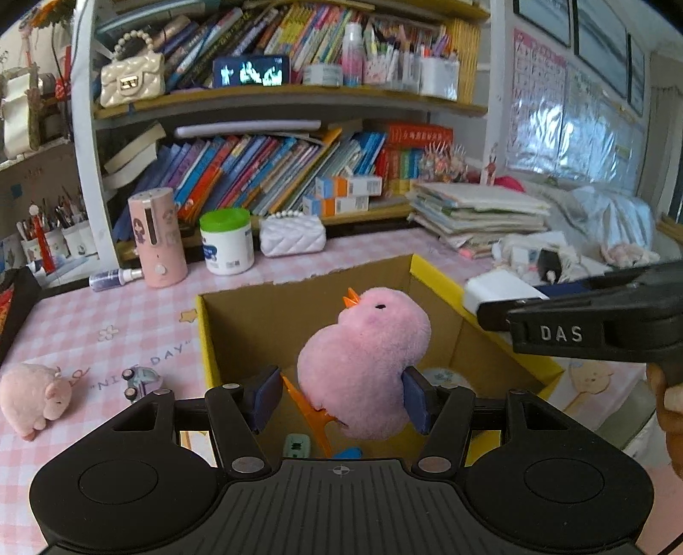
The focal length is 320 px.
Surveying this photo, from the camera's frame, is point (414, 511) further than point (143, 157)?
No

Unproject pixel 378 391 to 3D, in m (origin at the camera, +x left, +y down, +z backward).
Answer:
(-0.015, 0.040, -0.128)

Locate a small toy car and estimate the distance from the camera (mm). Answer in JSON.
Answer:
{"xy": [141, 380], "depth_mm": 279}

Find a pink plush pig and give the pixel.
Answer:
(32, 399)

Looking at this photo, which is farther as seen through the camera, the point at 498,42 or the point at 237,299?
the point at 498,42

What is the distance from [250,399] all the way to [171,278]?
19.51 inches

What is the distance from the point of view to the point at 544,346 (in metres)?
0.117

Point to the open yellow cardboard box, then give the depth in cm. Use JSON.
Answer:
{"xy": [431, 271], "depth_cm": 33.5}

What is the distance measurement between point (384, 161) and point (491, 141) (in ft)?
1.049

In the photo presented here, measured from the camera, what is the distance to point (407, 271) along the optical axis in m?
0.369

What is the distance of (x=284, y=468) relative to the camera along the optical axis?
5.8 centimetres

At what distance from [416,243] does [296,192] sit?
0.296 metres

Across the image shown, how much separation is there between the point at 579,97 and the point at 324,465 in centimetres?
212.1

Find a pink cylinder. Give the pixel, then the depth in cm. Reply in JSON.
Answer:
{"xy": [158, 237], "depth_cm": 46.2}

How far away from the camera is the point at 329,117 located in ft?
2.322

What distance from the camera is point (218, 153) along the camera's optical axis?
59.1cm

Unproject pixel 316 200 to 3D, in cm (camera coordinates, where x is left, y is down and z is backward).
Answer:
(5.8, -20.9, -68.4)

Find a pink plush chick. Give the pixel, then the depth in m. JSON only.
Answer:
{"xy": [363, 359], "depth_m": 0.130}

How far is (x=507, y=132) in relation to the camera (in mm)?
1121

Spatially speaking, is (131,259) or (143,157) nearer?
(143,157)

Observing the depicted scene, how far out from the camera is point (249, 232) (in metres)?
0.537

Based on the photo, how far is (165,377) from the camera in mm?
337

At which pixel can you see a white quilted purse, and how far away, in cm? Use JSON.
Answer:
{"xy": [293, 235], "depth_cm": 58.8}
